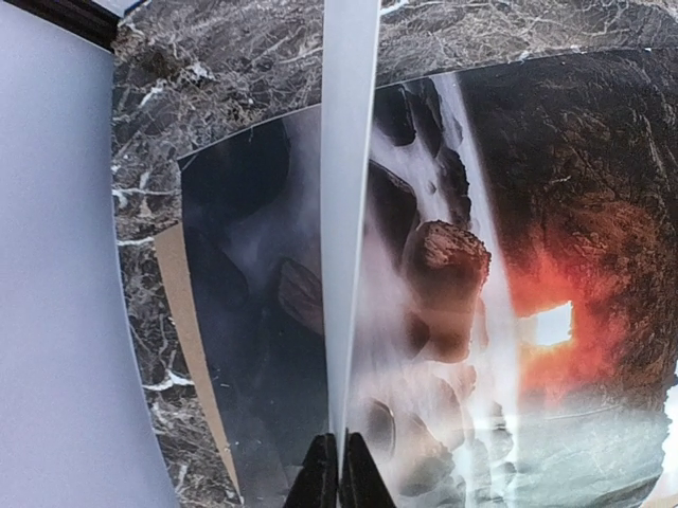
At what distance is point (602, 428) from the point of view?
15.6 centimetres

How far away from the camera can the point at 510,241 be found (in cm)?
17.4

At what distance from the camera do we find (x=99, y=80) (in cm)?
29.6

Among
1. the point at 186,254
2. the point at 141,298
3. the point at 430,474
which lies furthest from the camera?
the point at 141,298

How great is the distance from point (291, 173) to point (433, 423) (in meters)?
0.167

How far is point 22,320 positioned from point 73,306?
50 millimetres

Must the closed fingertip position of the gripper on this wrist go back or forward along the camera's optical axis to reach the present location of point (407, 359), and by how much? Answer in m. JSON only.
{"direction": "forward", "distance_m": 0.099}

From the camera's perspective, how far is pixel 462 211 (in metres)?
0.181

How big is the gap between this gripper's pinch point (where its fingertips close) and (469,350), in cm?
11.5

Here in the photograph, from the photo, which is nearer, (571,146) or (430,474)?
(571,146)

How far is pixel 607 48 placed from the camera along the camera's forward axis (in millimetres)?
152

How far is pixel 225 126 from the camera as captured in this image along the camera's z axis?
0.228 m

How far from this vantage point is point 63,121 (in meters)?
0.257

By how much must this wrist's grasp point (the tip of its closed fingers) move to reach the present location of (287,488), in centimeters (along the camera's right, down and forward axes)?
(-3.2, 10.7, 12.2)

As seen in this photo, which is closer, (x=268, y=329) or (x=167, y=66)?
(x=268, y=329)

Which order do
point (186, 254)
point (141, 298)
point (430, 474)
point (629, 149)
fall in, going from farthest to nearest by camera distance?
point (141, 298), point (186, 254), point (430, 474), point (629, 149)

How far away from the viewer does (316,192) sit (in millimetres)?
205

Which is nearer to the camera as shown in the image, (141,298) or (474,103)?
(474,103)

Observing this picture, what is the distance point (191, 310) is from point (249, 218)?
78 mm

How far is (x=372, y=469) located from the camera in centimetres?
7.0

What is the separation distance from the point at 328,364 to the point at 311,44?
20.0 cm

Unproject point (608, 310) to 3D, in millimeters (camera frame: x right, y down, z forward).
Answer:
(152, 30, 157)

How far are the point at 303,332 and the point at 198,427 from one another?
0.399ft

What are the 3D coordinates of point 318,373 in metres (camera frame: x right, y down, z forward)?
(-0.007, 0.070, 0.207)

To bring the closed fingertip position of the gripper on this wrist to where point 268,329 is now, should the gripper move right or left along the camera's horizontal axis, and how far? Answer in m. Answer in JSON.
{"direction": "left", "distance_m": 0.040}

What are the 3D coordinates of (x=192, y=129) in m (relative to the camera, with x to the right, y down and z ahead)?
(-0.098, -0.090, 0.237)

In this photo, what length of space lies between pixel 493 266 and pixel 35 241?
1.070 ft
